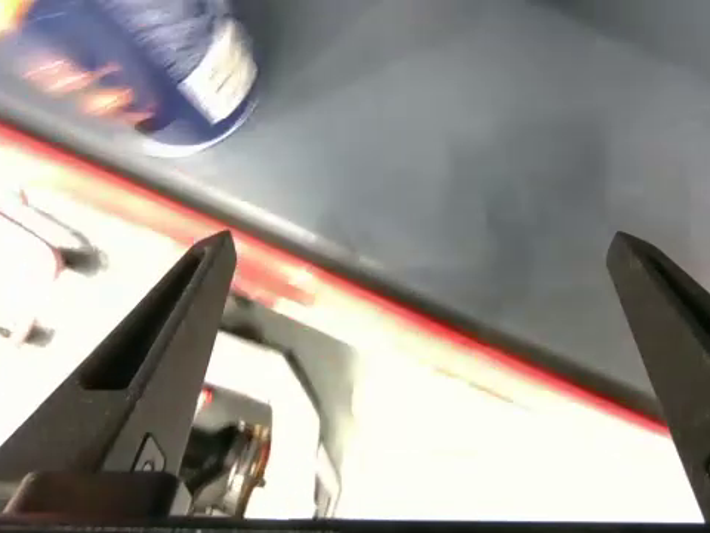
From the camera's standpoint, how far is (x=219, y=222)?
214mm

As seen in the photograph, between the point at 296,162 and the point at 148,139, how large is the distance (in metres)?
0.065

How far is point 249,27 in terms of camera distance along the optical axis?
22.0 cm

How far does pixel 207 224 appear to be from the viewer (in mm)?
213

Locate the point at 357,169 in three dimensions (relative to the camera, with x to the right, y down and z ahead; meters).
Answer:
(0.001, -0.042, 0.213)

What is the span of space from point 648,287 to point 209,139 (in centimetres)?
17.1

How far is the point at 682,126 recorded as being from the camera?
215 millimetres

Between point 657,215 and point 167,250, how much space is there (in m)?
0.219

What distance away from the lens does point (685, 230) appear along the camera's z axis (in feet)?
0.689

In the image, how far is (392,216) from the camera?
210 millimetres

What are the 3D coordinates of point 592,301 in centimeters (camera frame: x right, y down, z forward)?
(10.3, 1.5, 20.6)

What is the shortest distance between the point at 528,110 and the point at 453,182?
0.049m

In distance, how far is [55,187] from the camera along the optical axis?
8.94 inches

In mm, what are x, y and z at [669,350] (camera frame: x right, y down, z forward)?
(64, 17, 97)

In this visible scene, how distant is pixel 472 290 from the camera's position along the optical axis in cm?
20.7

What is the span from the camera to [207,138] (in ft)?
0.674

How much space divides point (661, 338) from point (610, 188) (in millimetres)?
132
